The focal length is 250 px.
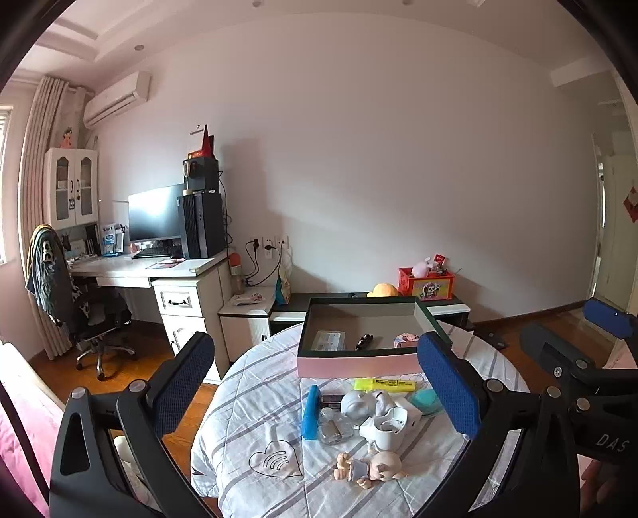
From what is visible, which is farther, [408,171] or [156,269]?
[408,171]

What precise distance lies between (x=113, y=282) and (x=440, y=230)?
2091 millimetres

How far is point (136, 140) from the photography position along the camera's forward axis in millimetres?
1418

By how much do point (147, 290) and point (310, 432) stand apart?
6.683 feet

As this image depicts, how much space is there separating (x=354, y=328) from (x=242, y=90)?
1.66 meters

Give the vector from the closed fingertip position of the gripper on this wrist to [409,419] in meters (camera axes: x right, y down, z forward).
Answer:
(0.121, 0.164, 0.118)

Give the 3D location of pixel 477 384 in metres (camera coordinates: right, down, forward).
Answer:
(0.056, 0.042, 0.063)

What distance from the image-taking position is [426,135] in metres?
1.35

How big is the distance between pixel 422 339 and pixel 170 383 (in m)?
0.10

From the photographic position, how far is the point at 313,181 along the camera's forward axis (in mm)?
1456

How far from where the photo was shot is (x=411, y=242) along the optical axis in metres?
1.51

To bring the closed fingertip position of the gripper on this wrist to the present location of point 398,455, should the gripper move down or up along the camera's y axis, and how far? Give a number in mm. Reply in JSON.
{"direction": "down", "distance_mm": 203}

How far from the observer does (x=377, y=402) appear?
28.4 cm

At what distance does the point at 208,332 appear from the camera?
3.764 ft

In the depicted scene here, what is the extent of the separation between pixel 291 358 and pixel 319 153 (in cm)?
129.8

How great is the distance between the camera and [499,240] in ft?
4.80

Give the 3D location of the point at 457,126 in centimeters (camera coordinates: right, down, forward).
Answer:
(101.6, -95.8, 131.8)

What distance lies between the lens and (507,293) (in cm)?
154.6

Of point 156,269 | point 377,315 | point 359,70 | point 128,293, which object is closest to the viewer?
point 377,315

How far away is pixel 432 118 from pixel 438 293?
1177 millimetres

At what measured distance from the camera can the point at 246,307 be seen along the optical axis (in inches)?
52.10

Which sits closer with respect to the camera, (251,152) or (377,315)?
(377,315)

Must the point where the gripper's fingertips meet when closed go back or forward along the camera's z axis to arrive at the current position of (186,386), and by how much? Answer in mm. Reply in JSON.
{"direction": "back", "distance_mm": 55}

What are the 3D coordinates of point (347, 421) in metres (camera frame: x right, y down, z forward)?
(0.044, 0.210, 0.274)

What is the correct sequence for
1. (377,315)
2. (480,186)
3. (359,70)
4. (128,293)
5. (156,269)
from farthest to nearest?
1. (128,293)
2. (480,186)
3. (359,70)
4. (156,269)
5. (377,315)

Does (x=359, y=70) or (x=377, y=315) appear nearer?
(x=377, y=315)

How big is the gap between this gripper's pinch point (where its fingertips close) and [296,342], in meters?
0.40
